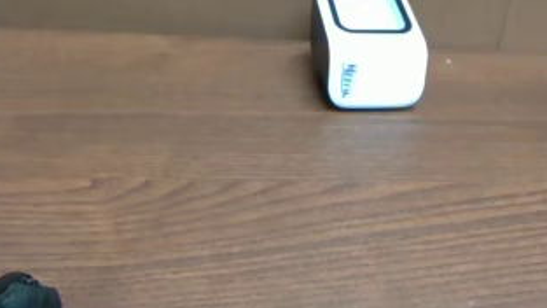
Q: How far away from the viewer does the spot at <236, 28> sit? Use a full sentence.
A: The spot at <236, 28> lies at roughly 62.7 cm from the camera.
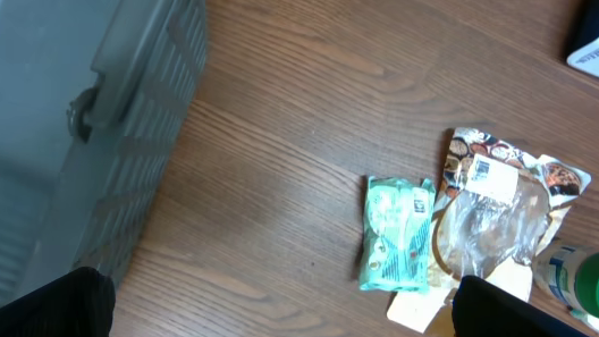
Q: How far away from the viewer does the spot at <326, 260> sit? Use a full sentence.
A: The spot at <326, 260> lies at roughly 41.4 cm from the camera.
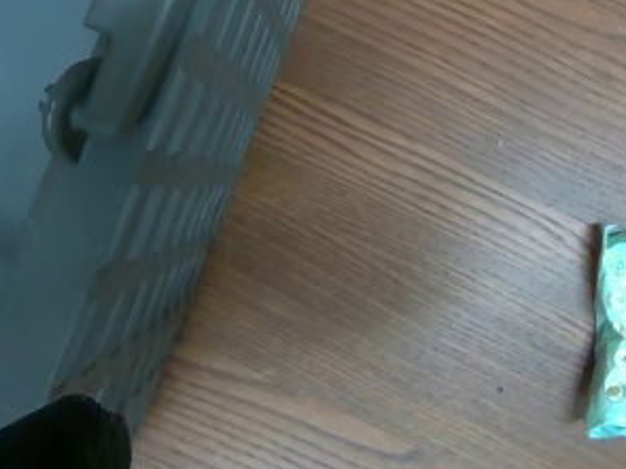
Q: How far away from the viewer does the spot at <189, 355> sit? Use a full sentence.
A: The spot at <189, 355> lies at roughly 42.6 cm from the camera.
